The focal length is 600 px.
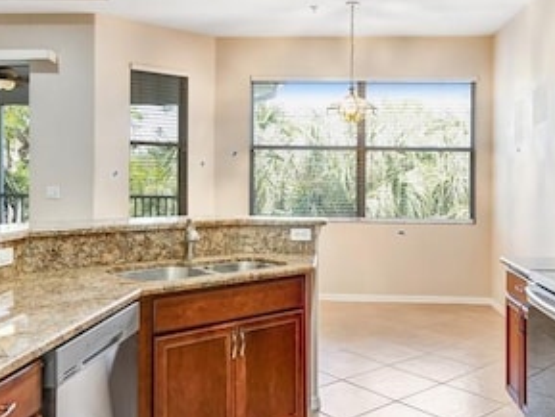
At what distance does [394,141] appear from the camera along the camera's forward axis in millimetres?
6420

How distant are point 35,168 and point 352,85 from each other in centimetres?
323

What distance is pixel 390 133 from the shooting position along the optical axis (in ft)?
21.1

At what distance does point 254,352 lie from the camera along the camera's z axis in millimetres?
2930

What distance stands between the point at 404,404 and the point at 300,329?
1.02m

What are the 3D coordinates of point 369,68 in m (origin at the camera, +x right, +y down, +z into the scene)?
(0.99, -1.51, 6.28)

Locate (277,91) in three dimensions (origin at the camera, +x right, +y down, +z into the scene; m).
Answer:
(0.01, -1.29, 6.50)

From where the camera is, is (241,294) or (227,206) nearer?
(241,294)

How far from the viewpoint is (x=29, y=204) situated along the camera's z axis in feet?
18.7

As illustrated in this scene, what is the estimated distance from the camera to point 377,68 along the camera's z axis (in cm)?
626

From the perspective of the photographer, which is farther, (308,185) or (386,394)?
(308,185)

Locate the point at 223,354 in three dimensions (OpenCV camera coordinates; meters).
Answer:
(-0.24, 0.66, 2.80)

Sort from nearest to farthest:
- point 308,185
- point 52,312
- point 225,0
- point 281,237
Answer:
point 52,312 < point 281,237 < point 225,0 < point 308,185

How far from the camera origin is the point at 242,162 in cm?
653

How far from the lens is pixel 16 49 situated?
5567 mm

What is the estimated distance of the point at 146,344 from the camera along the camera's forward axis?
2559 mm

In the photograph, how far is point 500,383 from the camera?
3.97 m

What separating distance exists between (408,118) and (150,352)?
4560 millimetres

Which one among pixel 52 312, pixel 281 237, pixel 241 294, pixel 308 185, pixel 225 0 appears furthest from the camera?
pixel 308 185

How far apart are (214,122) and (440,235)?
8.94 ft

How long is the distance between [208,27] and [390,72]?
196cm

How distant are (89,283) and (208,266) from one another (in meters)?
0.79

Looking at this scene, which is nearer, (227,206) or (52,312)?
(52,312)
